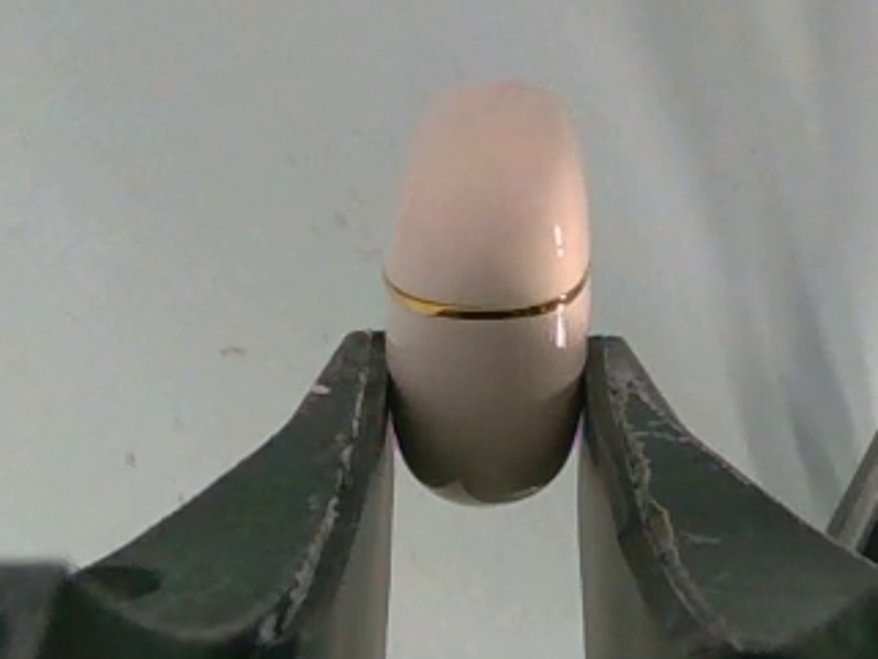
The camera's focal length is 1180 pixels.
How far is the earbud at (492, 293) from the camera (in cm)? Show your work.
Physical size ≈ 2.1 cm
Edges: (389, 293), (589, 293)
Size in the image = 589 - 389 = 200 px
Depth = focal length · physical size / size in the image = 1180 · 2.1 / 200 = 12.4 cm
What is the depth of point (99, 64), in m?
0.253
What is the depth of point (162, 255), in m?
0.261
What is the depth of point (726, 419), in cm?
47.6
